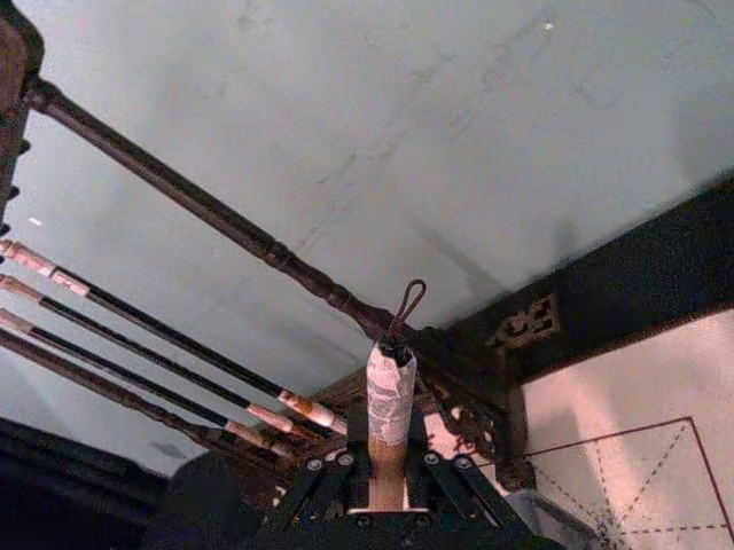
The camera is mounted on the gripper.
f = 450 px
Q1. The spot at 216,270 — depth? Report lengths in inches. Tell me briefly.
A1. Looking through the camera, the spot at 216,270 is about 17.6 in away.

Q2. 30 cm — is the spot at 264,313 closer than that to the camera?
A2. no

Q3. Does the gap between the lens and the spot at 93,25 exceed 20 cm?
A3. yes

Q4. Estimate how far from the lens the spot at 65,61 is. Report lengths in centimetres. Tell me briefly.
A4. Measured from the camera, the spot at 65,61 is 30.6 cm away.

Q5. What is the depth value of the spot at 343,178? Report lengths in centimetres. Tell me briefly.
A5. From the lens, the spot at 343,178 is about 34.1 cm away.

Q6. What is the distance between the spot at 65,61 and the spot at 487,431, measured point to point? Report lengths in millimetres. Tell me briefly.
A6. Straight-line distance, the spot at 65,61 to the spot at 487,431: 374 mm.

